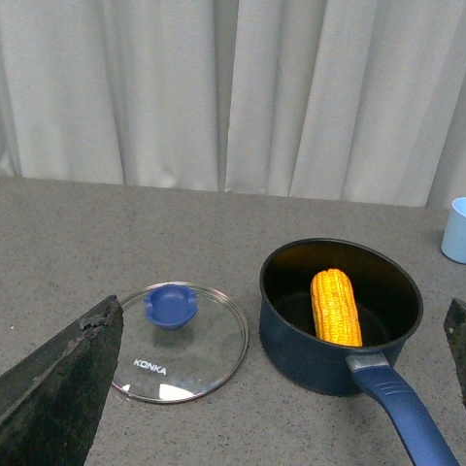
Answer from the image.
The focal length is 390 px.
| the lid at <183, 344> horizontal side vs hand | left |
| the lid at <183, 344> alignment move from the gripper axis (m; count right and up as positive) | [-0.08, -0.25] |
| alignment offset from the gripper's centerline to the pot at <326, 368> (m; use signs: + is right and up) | [0.07, -0.22] |
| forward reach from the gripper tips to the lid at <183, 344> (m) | 0.24 |
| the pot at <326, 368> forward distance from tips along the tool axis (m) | 0.17 |
